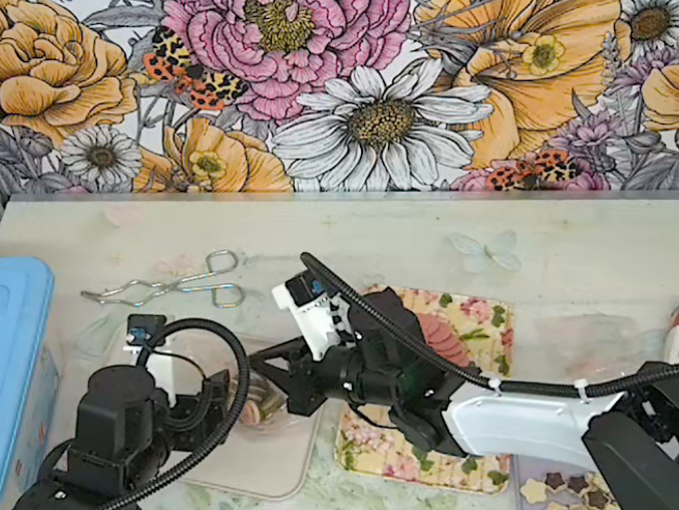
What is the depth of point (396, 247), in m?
1.188
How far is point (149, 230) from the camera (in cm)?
121.9
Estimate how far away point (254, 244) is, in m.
1.186
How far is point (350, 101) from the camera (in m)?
1.148
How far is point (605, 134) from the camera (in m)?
1.195
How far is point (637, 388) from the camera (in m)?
0.565
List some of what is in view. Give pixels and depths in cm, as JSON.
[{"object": "metal scissors", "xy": [226, 295], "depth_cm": 112.2}]
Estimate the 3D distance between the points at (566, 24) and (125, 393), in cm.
77.4
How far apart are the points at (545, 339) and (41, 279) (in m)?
0.671
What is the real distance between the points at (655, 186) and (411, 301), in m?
0.498
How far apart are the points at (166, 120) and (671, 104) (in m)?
0.770
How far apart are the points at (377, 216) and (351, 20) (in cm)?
31.5
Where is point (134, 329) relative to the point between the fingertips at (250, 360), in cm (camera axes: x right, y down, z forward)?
-9.3, -4.9, -15.9
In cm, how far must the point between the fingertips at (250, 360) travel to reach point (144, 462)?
21.6
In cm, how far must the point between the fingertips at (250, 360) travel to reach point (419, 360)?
22.5
